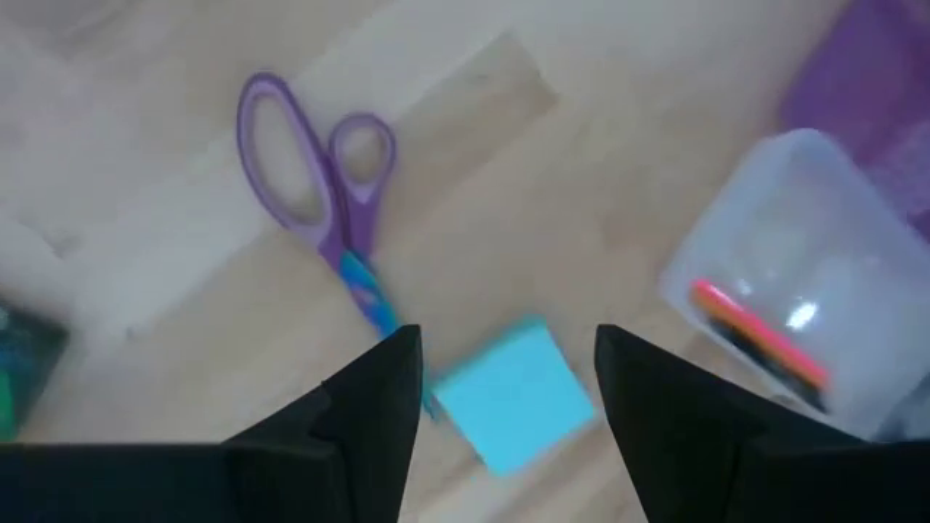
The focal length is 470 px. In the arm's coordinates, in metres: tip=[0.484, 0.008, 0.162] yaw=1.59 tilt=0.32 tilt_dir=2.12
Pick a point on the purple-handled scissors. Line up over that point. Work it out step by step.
Purple-handled scissors: at (340, 237)
Spot straight below the gripper: (407, 249)
Offset right in the picture ≈ -0.036 m
Offset up in the picture ≈ 0.009 m
Picture right, in the arm's axes = (cos(yaw), sin(yaw)) = (cos(1.59), sin(1.59)) = (-0.019, 1.000)
Picture up, in the arm's axes = (-sin(yaw), cos(yaw)) = (-1.000, -0.019)
Move = offset right × picture right + offset up × picture up = -0.036 × (-0.019, 1.000) + 0.009 × (-1.000, -0.019) = (-0.008, -0.036) m
New position = tip + move = (0.484, 0.008) + (-0.008, -0.036) = (0.476, -0.028) m
Length of the move = √((-0.008)² + (-0.036)²) = 0.037 m
Already lined up (within 0.02 m)? 0.037 ≥ 0.02, so no
